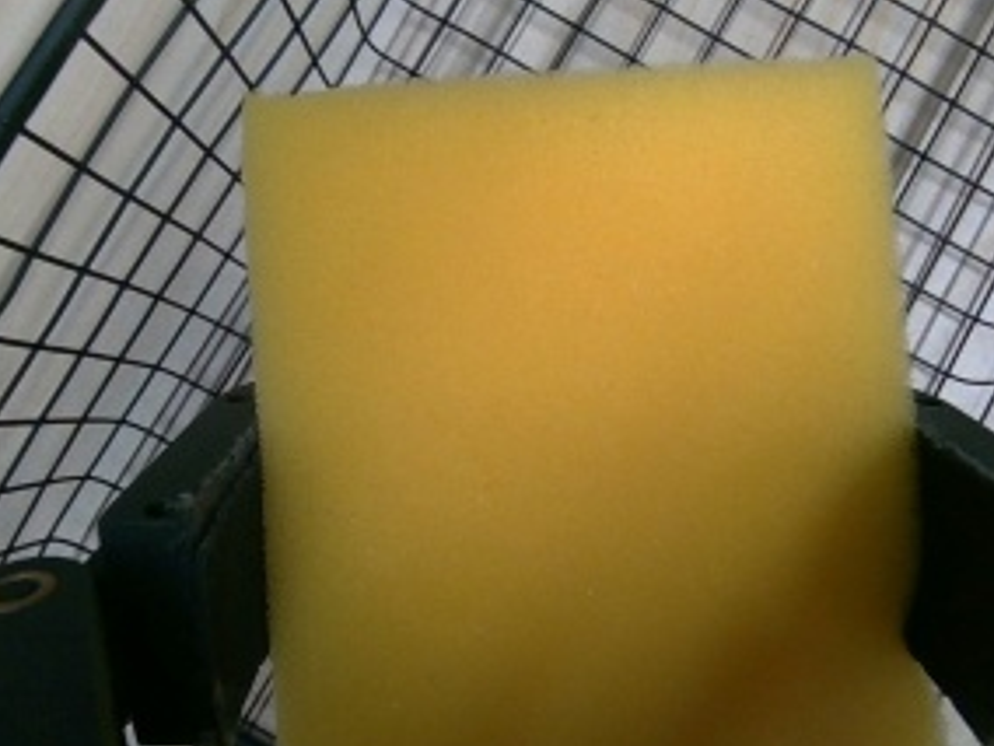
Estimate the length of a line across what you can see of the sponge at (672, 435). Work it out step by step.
True size ~ 6.9 cm
Endpoints: (264, 460), (910, 422)
Size in pixels = sqrt((910 - 264)**2 + (460 - 422)**2) = 647 px
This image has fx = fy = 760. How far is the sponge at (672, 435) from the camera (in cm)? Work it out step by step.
Depth = focal length * true size / size in pixels = 760 * 6.9 / 647 = 8.1 cm
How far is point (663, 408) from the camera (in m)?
0.079
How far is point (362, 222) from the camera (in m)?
0.078
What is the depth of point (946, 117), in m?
0.162
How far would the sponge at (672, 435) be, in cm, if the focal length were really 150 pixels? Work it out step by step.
Depth = focal length * true size / size in pixels = 150 * 6.9 / 647 = 1.6 cm
